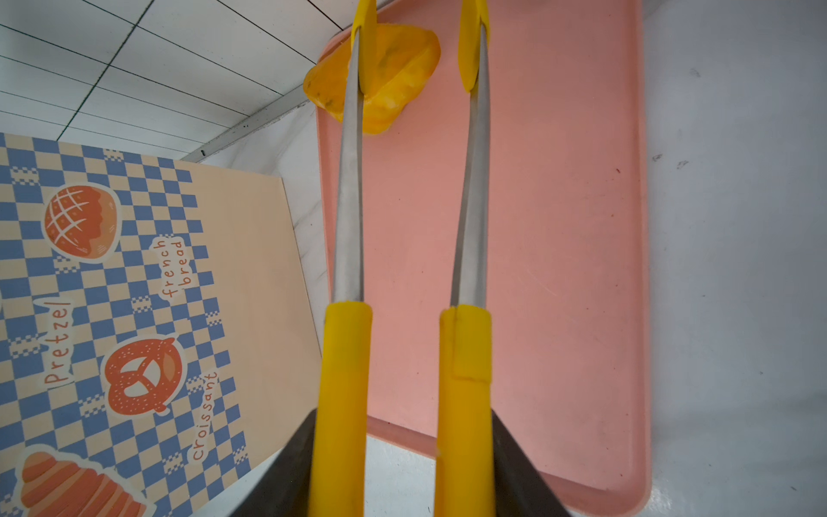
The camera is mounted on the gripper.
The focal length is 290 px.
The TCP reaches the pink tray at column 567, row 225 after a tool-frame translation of 4 inches to the right, 1 inch up and 5 inches forward.
